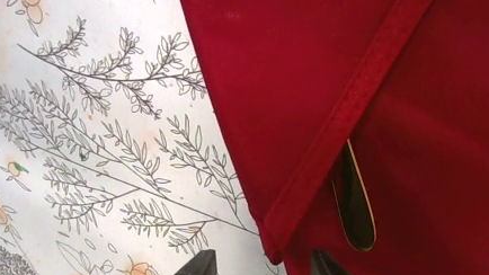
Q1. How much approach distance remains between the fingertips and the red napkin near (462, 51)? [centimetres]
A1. 2.6 cm.

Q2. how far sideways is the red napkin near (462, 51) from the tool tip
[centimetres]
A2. 5.4 cm to the right.

